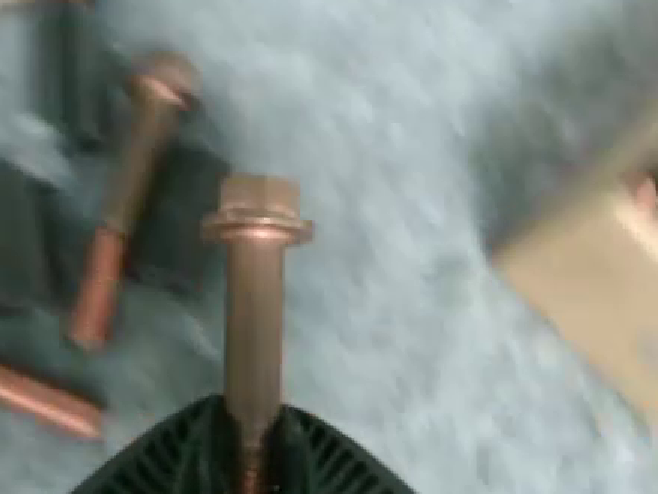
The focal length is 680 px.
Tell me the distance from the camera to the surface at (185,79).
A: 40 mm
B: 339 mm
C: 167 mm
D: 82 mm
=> C
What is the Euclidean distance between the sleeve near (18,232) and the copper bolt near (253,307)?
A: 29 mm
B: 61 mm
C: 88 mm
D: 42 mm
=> B
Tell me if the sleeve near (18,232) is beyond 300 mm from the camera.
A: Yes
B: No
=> B
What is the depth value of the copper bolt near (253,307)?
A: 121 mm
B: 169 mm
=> A
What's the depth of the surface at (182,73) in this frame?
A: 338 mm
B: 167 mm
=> B
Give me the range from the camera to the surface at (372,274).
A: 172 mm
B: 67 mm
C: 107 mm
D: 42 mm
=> A
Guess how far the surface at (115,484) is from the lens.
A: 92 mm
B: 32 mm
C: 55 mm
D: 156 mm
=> A
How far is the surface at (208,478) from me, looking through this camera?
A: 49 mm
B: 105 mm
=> B
